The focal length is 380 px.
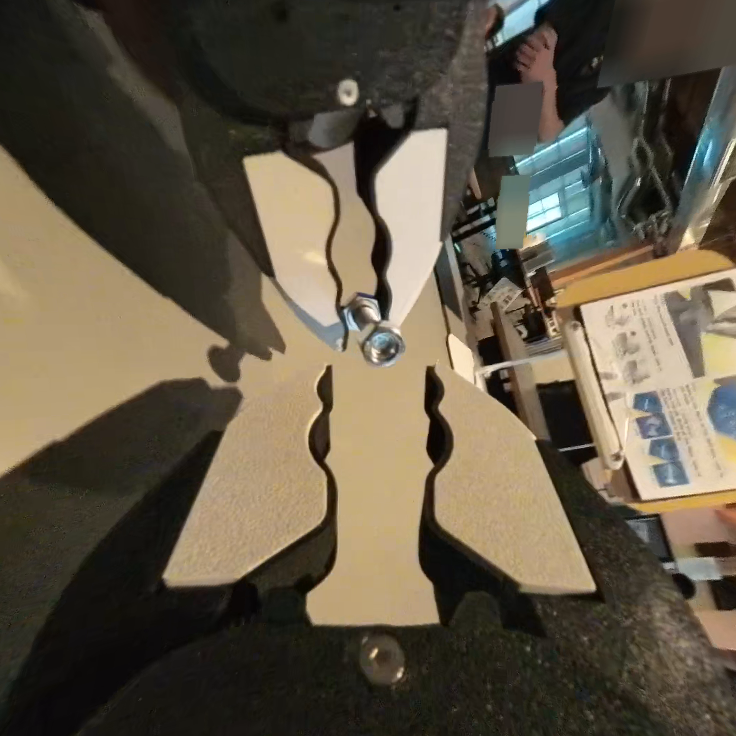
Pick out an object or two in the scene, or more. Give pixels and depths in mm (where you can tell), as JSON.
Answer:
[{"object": "bolt", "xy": [361, 315]}, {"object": "nut", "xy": [383, 344], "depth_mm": 151}]

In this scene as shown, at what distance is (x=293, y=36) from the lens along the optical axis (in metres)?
0.104

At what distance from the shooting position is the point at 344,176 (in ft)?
1.288

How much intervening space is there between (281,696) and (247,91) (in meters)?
0.132

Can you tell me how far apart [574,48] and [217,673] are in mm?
1825

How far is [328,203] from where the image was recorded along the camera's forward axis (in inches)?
5.37

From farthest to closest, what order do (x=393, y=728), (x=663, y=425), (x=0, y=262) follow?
(x=663, y=425) → (x=0, y=262) → (x=393, y=728)

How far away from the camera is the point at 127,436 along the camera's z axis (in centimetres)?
13.7

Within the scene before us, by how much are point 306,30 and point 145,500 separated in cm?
11.8

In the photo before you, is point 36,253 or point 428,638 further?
point 36,253

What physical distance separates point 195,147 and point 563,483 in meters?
0.132

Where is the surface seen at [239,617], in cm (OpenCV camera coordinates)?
(-2.2, 4.3, 6.3)

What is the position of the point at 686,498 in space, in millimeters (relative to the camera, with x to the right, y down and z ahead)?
(407, 169, 464)

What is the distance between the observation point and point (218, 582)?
0.060 m

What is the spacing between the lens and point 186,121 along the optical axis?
0.371 ft

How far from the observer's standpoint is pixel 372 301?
175 millimetres

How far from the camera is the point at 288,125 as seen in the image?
0.121m

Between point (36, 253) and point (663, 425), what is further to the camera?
point (663, 425)
